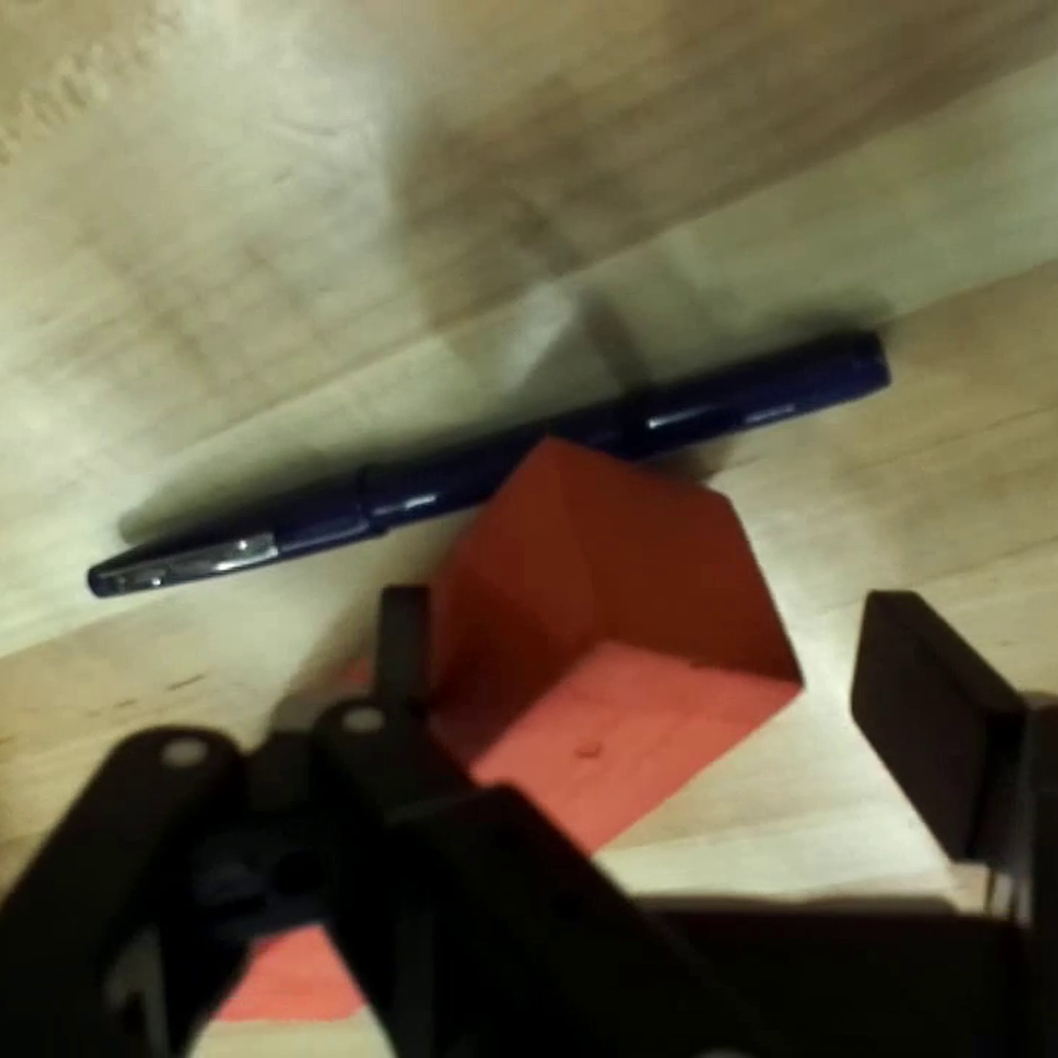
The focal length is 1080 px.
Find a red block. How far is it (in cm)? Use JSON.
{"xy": [613, 651], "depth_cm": 12.9}
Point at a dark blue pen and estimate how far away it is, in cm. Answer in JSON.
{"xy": [778, 387], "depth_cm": 15.6}
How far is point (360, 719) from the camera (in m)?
0.120
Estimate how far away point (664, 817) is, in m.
0.235
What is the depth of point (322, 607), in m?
0.210
